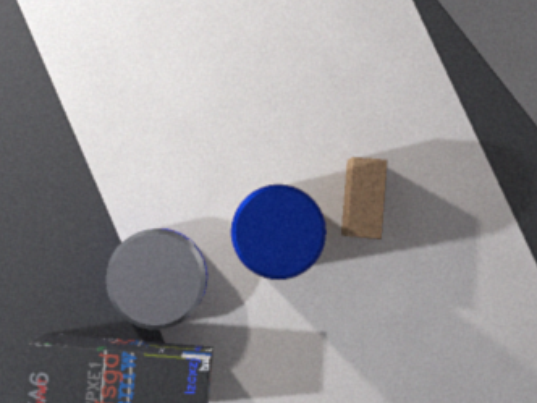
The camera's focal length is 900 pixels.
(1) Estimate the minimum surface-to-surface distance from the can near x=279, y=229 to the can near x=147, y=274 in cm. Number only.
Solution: 3.0
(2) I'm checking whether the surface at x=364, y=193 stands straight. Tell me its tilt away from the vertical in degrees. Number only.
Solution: 90
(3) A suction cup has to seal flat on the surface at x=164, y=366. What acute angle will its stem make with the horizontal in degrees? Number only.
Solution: 90
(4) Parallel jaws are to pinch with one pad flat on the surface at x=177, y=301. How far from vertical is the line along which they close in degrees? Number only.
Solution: 0
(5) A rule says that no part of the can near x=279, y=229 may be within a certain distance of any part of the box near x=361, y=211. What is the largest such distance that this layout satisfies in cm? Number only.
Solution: 2.1
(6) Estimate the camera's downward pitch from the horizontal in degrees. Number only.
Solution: 89
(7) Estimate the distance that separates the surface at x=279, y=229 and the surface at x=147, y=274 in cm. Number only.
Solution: 13.8
